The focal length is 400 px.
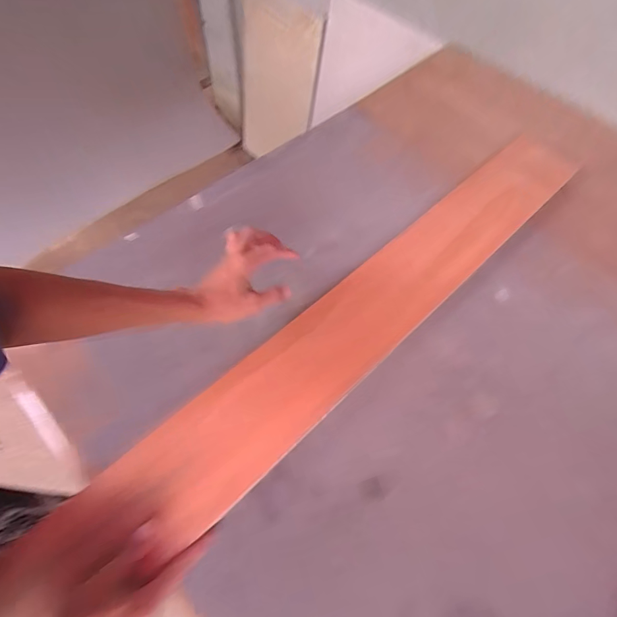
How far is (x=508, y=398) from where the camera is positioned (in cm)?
59.4

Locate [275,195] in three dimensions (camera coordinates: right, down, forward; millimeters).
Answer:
(-60, -207, 731)

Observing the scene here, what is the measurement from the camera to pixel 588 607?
45.9cm

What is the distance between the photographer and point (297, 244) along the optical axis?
687 millimetres

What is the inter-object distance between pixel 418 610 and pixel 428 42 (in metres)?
1.331

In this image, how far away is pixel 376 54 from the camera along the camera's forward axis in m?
1.243

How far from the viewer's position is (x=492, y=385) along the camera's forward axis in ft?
1.976

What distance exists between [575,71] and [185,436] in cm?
105.6

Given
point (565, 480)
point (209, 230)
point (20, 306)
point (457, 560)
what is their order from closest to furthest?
point (20, 306)
point (457, 560)
point (565, 480)
point (209, 230)

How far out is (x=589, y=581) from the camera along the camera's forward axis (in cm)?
47.3

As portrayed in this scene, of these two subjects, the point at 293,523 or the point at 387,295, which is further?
the point at 387,295

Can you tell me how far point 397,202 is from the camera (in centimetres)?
76.1

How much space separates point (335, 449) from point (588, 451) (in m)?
0.355

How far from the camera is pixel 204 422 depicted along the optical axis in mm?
510

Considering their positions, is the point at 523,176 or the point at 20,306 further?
the point at 523,176

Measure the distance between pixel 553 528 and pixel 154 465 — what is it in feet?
1.646

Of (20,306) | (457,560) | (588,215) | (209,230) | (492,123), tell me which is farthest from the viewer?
(492,123)

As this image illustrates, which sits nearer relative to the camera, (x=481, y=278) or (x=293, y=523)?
(x=293, y=523)

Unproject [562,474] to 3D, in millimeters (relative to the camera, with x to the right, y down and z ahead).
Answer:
(342, 224, 543)

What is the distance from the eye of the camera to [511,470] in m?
0.542

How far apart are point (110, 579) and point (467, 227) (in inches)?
28.47

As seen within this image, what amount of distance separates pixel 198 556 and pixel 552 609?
405 millimetres

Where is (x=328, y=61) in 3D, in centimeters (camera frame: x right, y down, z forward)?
(6.6, -82.2, 133.4)
